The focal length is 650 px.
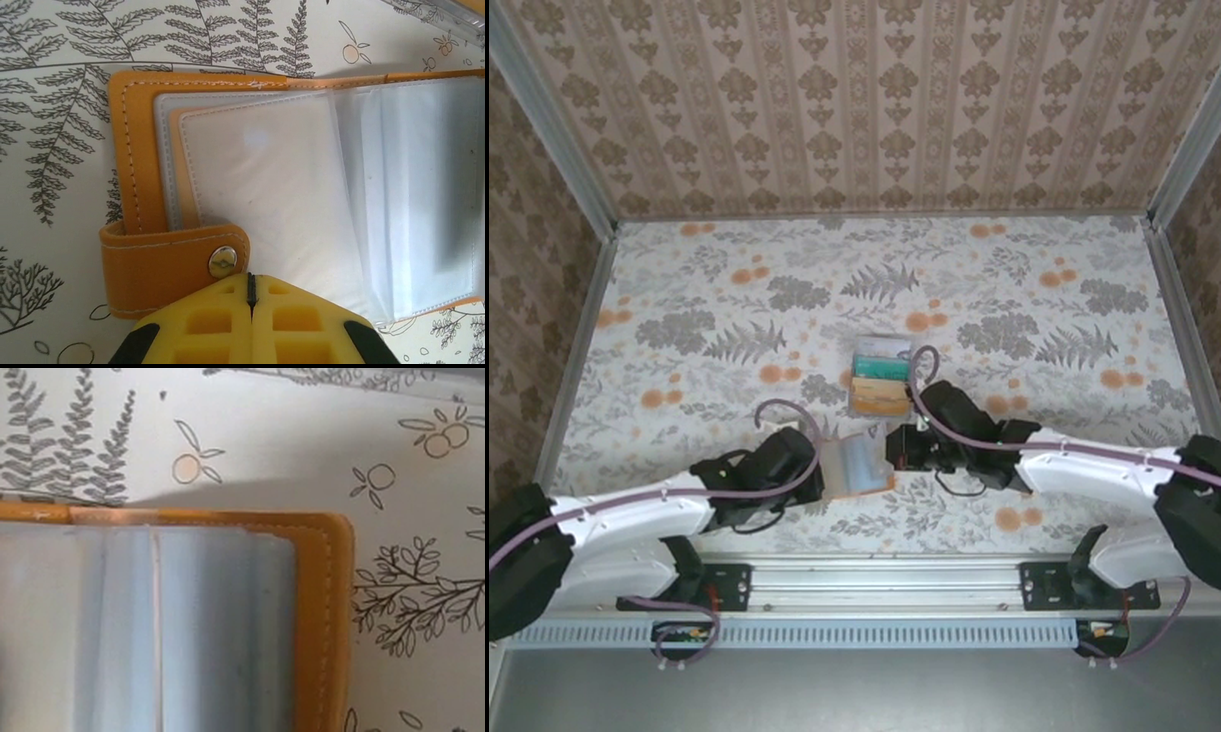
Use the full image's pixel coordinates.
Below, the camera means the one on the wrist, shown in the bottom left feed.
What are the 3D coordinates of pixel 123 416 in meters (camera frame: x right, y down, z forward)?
(-0.034, -0.038, 0.186)

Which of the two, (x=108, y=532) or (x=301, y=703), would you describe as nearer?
(x=301, y=703)

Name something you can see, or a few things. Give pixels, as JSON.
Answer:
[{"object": "thin clear sleeve leaf", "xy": [159, 689]}]

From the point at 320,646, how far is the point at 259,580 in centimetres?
2.0

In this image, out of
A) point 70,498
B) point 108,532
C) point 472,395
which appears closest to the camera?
point 472,395

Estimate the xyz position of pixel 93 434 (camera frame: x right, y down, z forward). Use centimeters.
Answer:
(-4.5, -3.4, 19.2)

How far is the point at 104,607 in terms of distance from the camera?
168 millimetres

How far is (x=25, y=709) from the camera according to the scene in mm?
184

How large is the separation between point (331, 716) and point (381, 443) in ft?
0.198

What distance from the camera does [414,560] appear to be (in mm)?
143

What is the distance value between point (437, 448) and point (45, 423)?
0.121m

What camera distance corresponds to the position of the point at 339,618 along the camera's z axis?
144 millimetres

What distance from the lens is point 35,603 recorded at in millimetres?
184

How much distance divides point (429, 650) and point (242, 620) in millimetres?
39

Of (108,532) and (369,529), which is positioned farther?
(108,532)

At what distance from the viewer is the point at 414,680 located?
0.461ft

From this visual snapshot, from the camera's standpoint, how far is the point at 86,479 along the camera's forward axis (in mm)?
192

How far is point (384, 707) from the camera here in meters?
0.143
